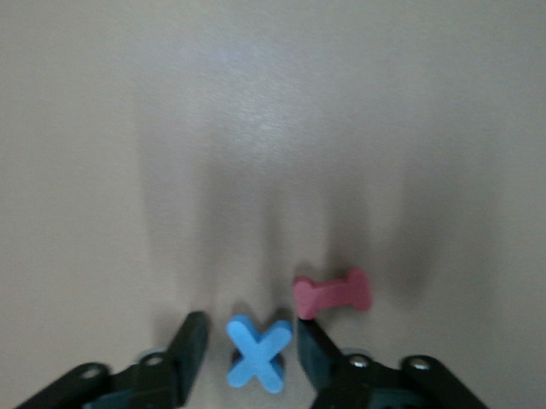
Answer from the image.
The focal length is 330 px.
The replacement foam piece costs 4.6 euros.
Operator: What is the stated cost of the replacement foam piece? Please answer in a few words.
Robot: 4.6 euros.
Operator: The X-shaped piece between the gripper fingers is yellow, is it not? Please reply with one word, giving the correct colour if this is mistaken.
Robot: Blue.
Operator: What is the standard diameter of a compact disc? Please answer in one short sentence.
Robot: A standard compact disc is 12 centimetres in diameter.
Operator: Find the depth of point <372, 169>. Answer in centimetres. A rough figure will do.
Robot: 14
Operator: Find the distance between the spot located at <333, 293> and the camera. Answer in centimetres. A rough figure will do.
Robot: 14
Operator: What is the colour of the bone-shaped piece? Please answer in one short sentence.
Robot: The bone-shaped piece is pink.
Operator: I want to know how far point <306, 112> is from the camera. Answer in centimetres. A rough figure will do.
Robot: 14
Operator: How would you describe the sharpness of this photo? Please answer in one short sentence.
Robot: The photo is somewhat soft and slightly blurry.
